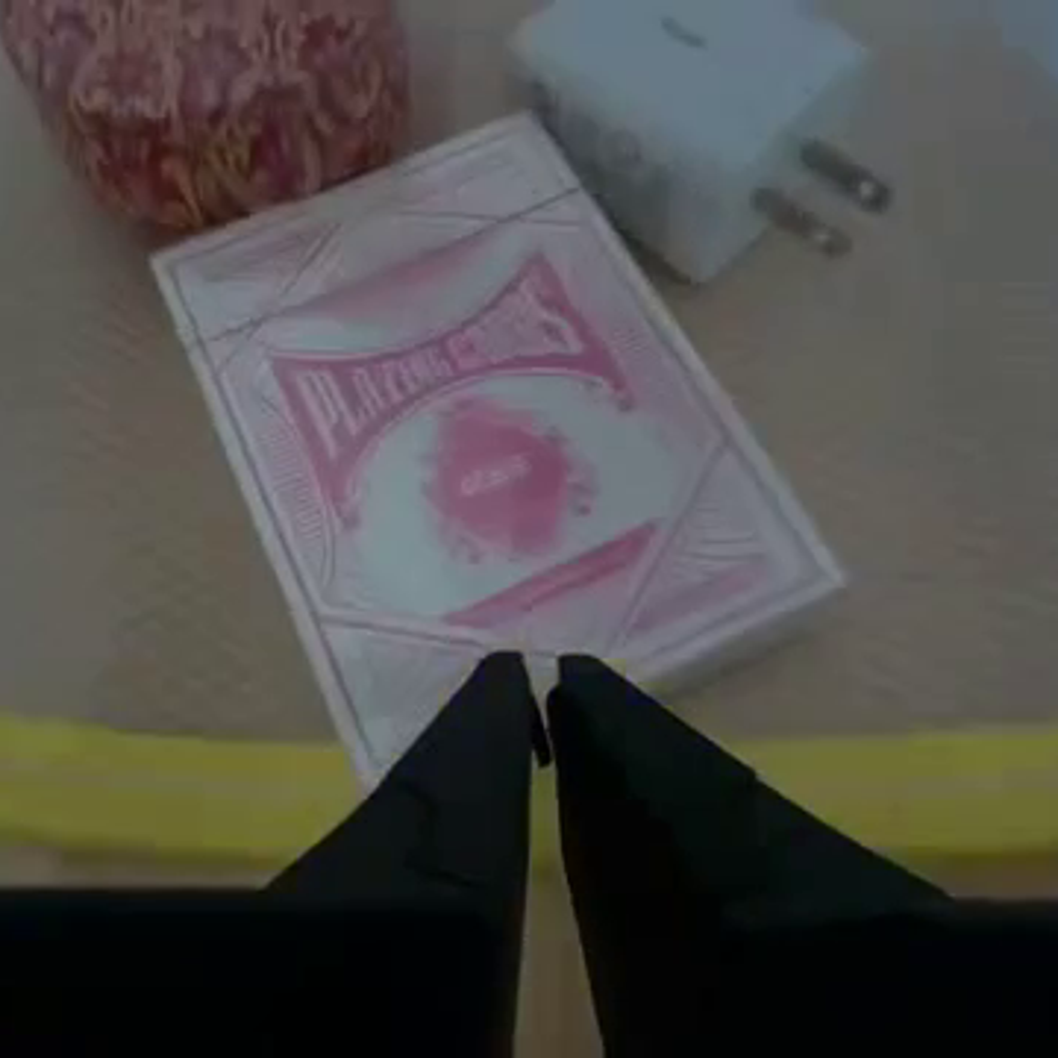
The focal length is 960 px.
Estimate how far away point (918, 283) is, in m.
0.161
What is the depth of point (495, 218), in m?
0.165
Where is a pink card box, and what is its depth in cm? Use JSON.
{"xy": [512, 486], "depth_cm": 14.4}
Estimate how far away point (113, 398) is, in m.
0.162
